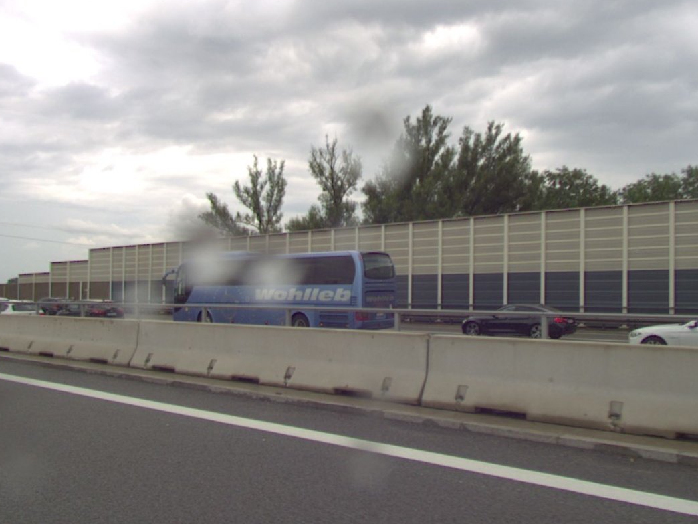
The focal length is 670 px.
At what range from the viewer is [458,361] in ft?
25.2

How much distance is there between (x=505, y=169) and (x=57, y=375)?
54640mm

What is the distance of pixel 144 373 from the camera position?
10995 mm

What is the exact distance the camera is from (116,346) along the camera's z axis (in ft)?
39.2

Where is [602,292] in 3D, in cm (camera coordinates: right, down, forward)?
(1213, 142, 3272)

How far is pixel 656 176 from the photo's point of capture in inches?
2681

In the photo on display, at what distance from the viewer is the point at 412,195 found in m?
64.4

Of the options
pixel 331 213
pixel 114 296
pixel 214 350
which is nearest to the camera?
pixel 214 350

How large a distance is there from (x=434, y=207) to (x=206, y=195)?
30449 mm

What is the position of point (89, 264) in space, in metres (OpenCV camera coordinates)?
(-24.39, 0.23, 61.67)

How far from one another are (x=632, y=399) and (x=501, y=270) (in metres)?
30.0

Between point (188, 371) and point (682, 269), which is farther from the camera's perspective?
point (682, 269)

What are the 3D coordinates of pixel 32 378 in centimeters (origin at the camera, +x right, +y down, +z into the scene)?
(-539, 192, 1104)

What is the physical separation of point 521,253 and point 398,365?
28.5 m

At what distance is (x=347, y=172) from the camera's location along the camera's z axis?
210 feet

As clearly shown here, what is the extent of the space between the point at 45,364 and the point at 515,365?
9.25 meters

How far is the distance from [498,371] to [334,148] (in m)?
56.5

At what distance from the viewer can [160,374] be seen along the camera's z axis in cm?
1079

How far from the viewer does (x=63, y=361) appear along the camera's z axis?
12.8m

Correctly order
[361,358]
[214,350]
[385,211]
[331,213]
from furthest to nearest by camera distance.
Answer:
1. [385,211]
2. [331,213]
3. [214,350]
4. [361,358]

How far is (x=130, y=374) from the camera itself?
11281 millimetres

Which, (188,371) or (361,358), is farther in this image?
(188,371)
